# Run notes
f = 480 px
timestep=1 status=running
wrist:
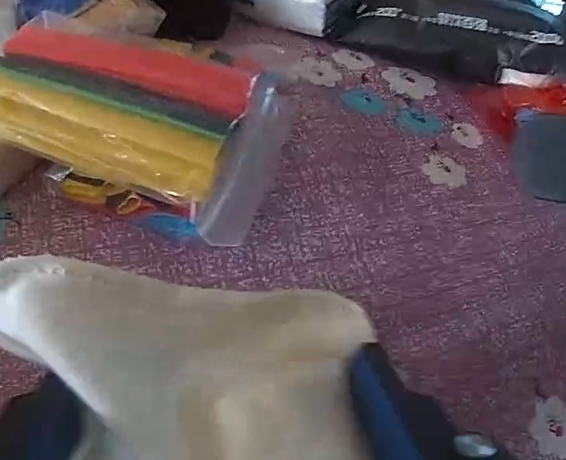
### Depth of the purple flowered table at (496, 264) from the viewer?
165 millimetres.

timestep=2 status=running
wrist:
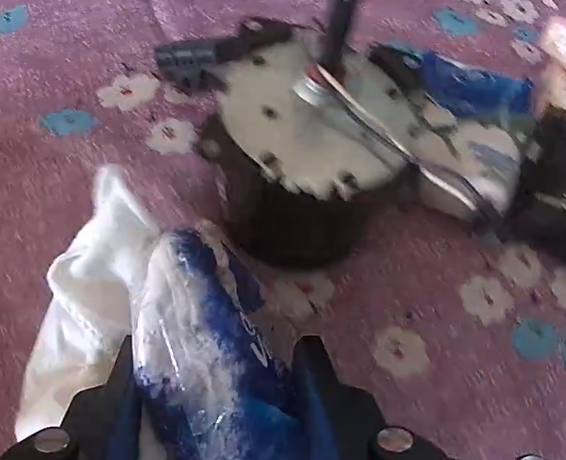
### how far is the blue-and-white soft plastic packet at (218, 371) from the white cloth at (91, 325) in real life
40 millimetres.

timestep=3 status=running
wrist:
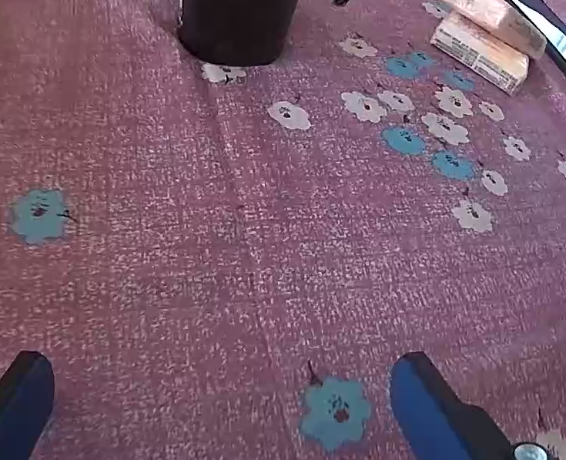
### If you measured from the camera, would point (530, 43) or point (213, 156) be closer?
Point (213, 156).

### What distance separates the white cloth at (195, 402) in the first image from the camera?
97 millimetres.

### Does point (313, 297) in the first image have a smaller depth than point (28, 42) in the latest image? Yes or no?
Yes.

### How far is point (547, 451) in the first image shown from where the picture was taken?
126 millimetres.

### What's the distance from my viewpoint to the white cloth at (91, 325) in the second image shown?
112 millimetres.

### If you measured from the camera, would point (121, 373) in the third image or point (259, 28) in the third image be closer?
Point (121, 373) in the third image.

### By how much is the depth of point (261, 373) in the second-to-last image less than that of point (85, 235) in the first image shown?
44 millimetres.

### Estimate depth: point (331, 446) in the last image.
128 millimetres.

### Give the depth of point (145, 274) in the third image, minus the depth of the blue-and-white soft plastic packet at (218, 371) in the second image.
50 millimetres.

